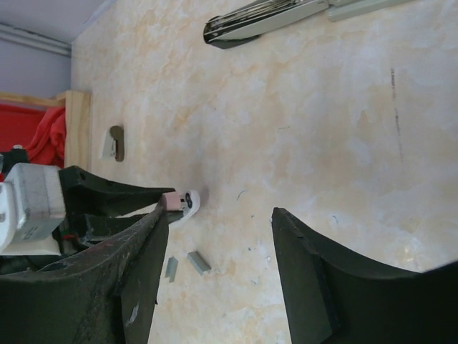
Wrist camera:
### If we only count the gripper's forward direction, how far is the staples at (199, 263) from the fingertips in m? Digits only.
0.058

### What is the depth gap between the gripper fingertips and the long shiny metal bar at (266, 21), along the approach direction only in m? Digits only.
0.186

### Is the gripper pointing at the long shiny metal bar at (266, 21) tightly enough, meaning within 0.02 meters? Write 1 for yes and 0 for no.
0

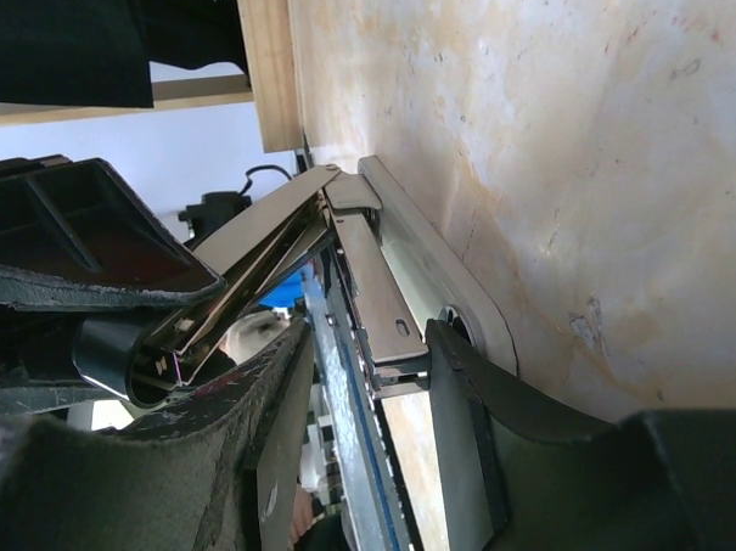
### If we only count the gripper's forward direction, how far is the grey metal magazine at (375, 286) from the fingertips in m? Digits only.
0.012

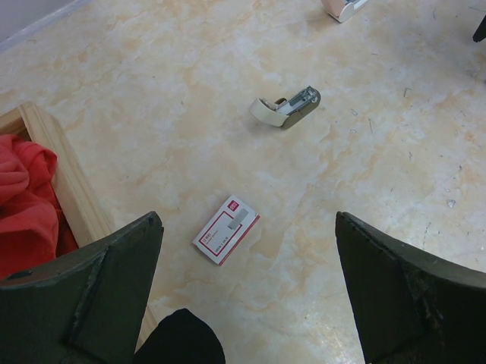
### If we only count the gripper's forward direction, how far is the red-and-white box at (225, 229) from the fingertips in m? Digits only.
0.084

